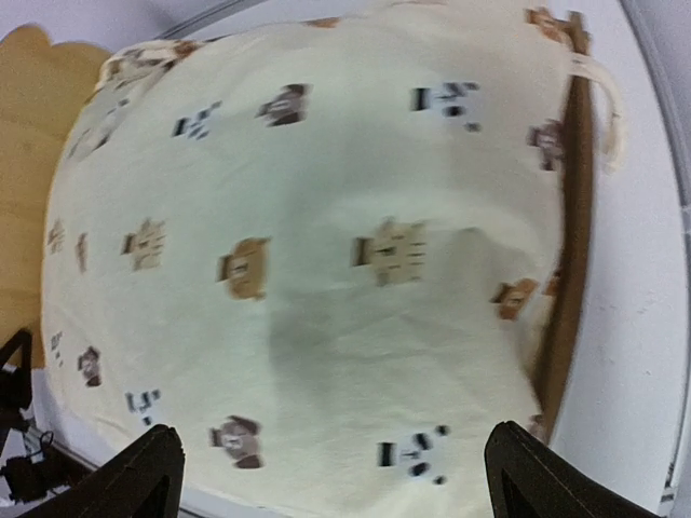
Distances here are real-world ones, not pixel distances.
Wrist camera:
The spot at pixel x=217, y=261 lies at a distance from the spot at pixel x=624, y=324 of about 32.4 centimeters.
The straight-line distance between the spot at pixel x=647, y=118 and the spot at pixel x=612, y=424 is 28.5 centimeters.
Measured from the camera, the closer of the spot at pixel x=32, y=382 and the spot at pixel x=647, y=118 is the spot at pixel x=647, y=118.
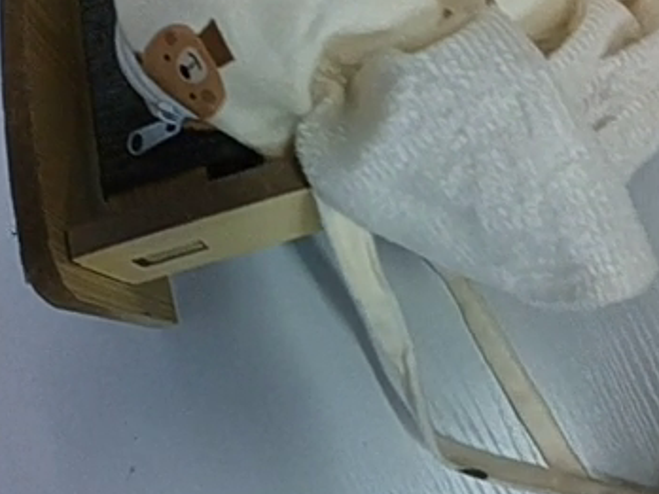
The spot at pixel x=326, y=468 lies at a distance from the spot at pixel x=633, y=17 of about 19.3 centimeters.
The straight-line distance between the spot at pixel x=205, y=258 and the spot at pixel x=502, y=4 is 11.6 centimeters.
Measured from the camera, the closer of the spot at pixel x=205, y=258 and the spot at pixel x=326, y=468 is the spot at pixel x=205, y=258.
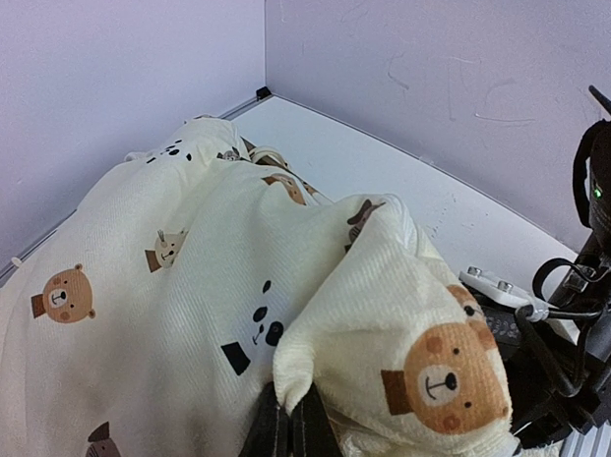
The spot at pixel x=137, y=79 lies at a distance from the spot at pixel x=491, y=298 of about 54.6 centimeters.
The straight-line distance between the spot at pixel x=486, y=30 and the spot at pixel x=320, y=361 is 49.5 centimeters.
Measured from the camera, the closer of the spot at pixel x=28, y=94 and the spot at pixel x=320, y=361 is the spot at pixel x=320, y=361.
